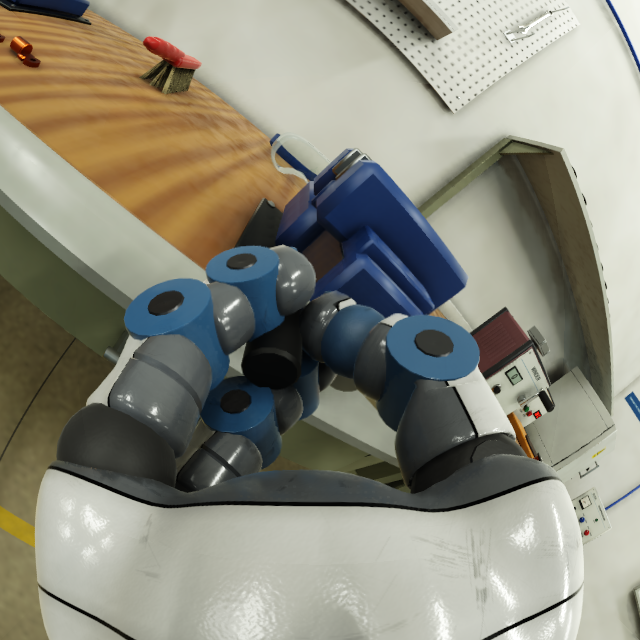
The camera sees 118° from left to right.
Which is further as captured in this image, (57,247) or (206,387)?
(57,247)

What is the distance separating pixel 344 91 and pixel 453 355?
0.79 m

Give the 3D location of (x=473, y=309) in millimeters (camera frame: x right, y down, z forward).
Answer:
(553, -38, 1029)

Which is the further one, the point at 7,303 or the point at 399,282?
the point at 7,303

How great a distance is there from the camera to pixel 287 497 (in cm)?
3.3

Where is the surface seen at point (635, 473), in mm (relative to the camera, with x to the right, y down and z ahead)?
(2086, 1015, 1104)

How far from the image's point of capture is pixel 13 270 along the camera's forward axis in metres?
0.18

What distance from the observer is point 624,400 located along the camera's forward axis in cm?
143.7

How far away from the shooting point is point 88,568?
0.02 meters

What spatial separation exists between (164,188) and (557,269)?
4.091 feet

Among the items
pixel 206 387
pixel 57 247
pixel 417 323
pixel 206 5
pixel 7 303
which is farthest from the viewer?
pixel 7 303

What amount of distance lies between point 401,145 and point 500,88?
13.96 inches

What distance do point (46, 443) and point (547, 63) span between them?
1.74 m

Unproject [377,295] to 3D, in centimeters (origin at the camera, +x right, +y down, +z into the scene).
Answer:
(2.9, -1.3, 15.7)

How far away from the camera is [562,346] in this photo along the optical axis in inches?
45.93

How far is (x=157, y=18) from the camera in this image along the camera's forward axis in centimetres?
45.1

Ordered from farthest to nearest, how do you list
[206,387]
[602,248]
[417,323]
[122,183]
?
[602,248], [122,183], [417,323], [206,387]

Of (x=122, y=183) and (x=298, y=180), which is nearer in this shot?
(x=122, y=183)

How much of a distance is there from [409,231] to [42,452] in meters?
0.92

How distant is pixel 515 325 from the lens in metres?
0.56

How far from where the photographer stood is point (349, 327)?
90mm

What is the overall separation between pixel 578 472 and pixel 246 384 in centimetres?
177.7

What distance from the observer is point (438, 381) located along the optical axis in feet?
0.23
